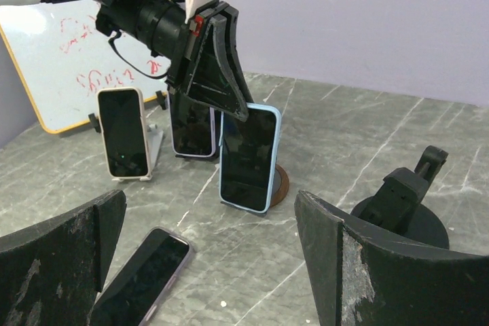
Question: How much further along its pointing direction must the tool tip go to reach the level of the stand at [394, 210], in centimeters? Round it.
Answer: about 5 centimeters

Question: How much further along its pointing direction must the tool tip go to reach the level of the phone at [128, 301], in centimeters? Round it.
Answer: about 2 centimeters

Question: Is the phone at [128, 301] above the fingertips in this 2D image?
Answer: no

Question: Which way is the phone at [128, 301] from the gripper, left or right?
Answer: left

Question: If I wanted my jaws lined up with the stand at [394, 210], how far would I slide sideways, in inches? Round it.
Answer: right: 6 inches

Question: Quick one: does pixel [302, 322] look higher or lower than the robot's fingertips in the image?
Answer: lower

